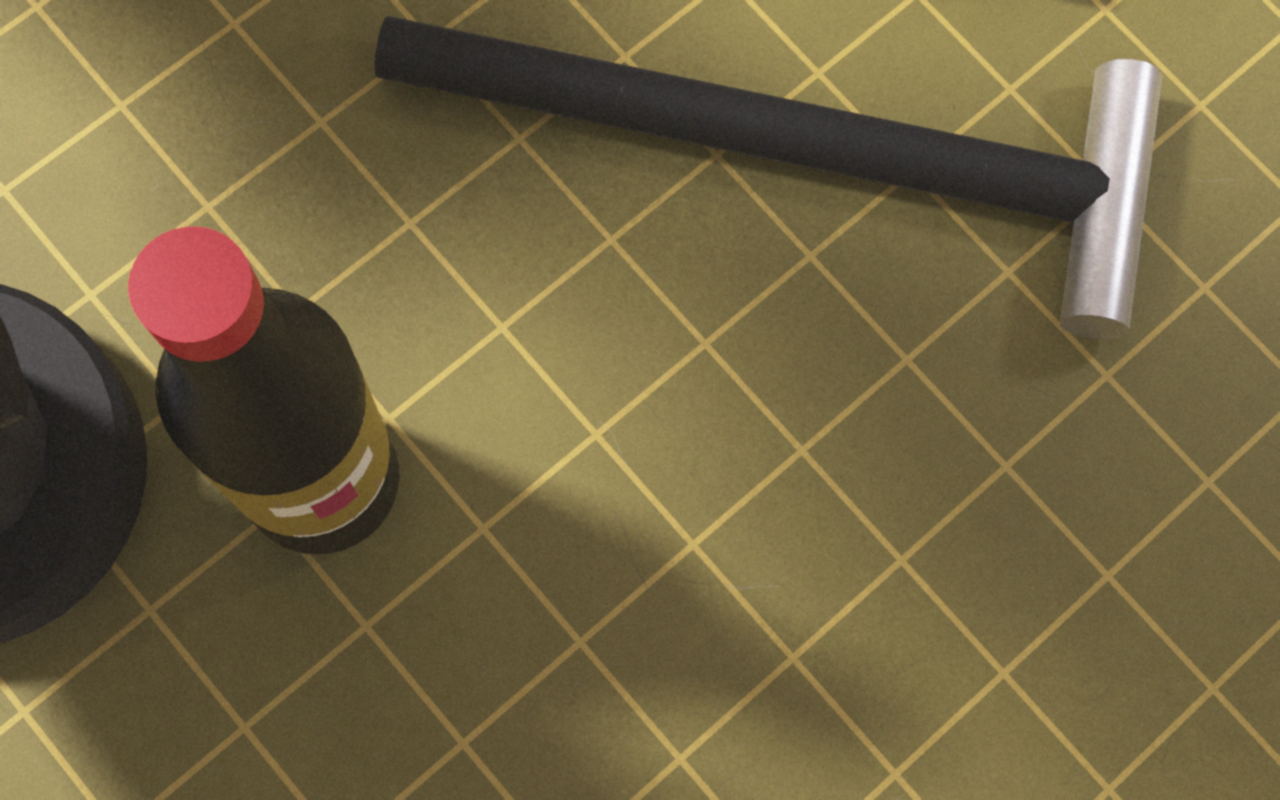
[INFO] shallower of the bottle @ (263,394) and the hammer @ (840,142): the bottle
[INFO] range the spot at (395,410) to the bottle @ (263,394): 18 cm
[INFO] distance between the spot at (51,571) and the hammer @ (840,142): 34 cm
